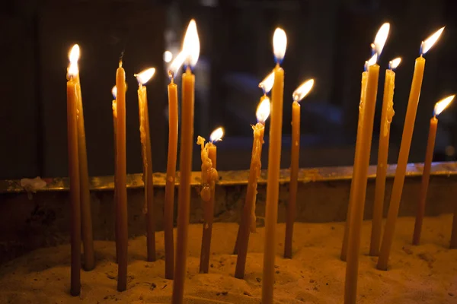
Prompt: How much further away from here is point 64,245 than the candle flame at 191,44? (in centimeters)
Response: 18.6

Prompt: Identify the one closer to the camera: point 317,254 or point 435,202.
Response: point 317,254

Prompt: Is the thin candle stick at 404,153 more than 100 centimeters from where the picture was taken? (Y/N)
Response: N.

